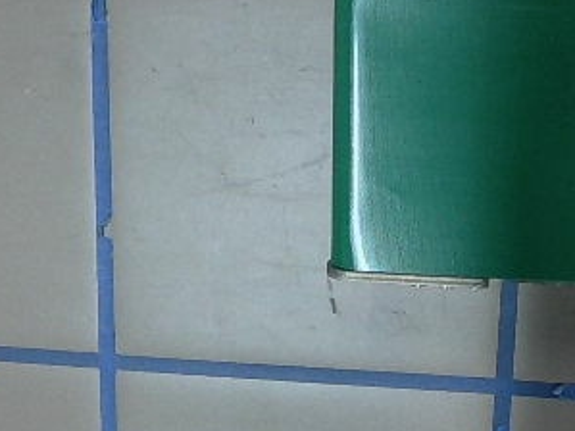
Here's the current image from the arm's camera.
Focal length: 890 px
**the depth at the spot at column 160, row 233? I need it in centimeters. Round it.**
54 cm

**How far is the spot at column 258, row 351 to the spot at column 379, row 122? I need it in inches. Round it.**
7 in

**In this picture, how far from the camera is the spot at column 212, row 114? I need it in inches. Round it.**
20 in

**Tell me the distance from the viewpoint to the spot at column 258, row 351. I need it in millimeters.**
548 mm

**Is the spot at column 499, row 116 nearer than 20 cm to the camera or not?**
no

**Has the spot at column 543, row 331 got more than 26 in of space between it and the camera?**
no

